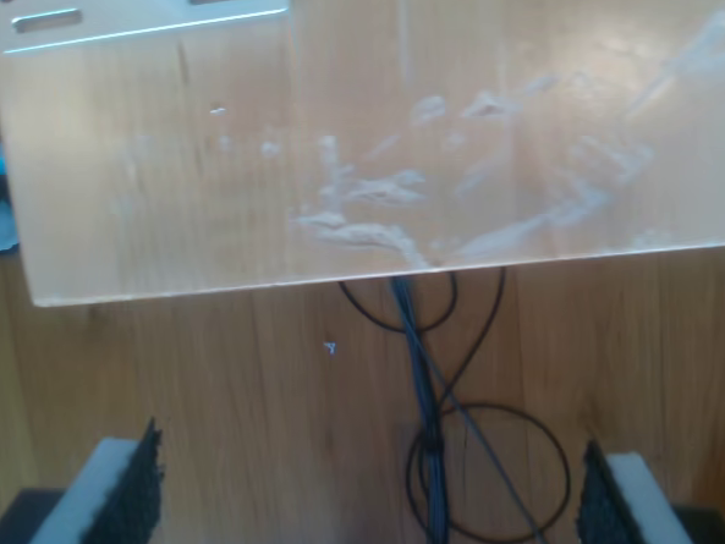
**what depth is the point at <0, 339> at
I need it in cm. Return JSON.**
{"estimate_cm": 65.2}

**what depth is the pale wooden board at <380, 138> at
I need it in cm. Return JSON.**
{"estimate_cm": 30.9}

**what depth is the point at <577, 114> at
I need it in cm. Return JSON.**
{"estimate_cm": 30.1}

